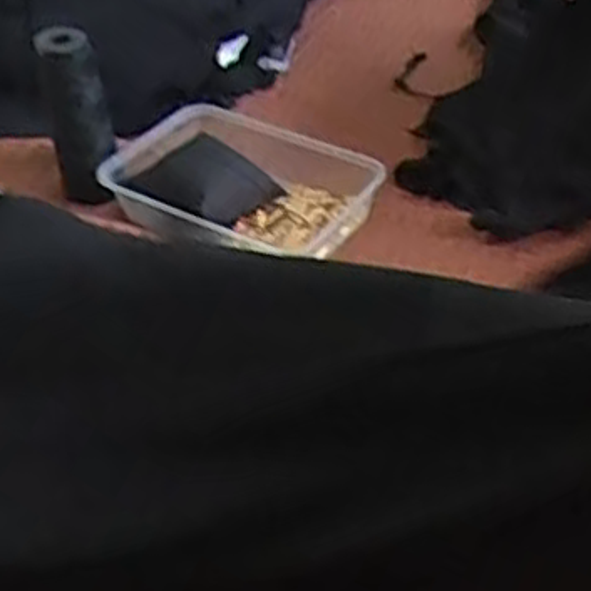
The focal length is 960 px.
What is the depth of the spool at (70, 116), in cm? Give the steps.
Opposite edges: (58, 25), (99, 205)
Physical span ≈ 12.5 cm
Span in pixels = √((99 - 58)² + (205 - 25)²) = 185 px
Depth = focal length · physical span / span in pixels = 960 · 12.5 / 185 = 64.9 cm
